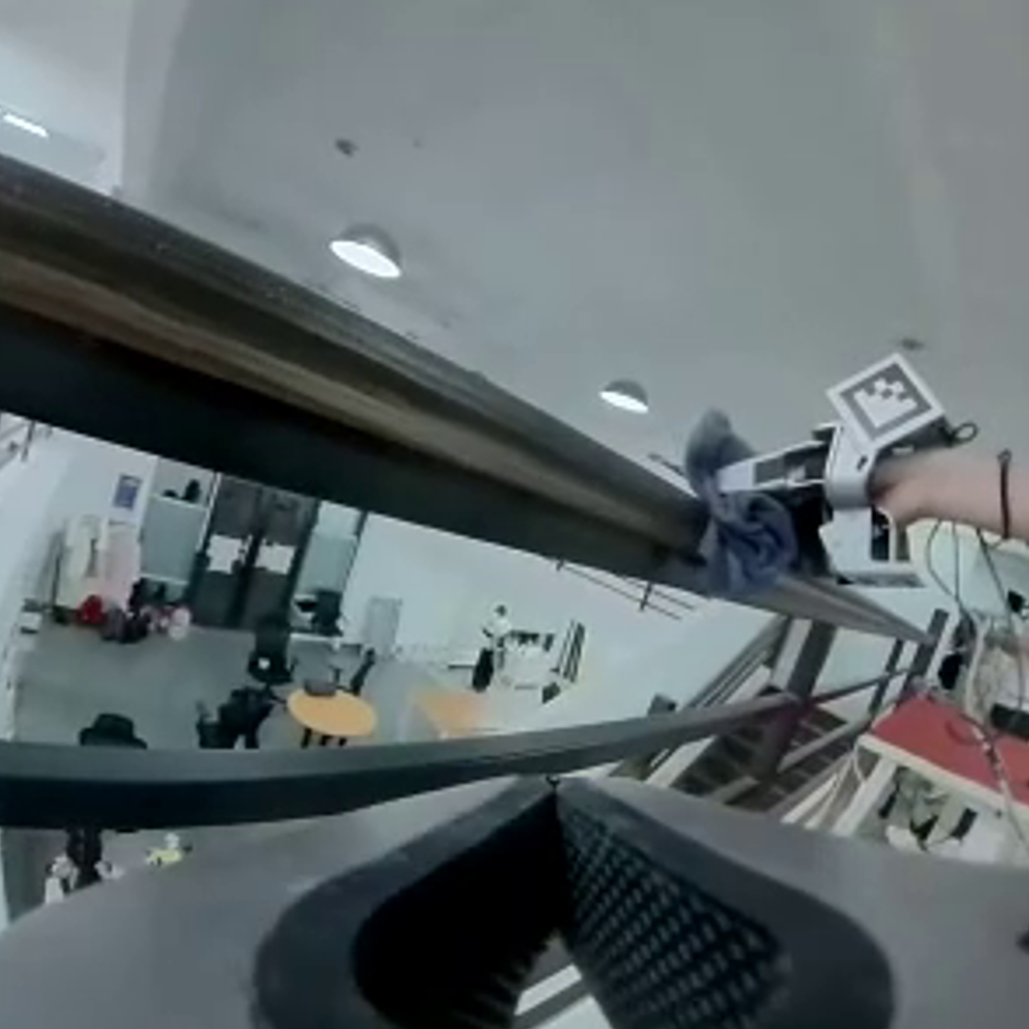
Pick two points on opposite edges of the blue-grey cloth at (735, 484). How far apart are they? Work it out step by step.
Physical size: about 16.2 cm
Endpoints: (719, 413), (759, 590)
Size in the image = sqrt((759 - 719)^2 + (590 - 413)^2) = 181 px
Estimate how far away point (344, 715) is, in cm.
561.6
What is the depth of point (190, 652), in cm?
695.3
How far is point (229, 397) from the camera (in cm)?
20.3
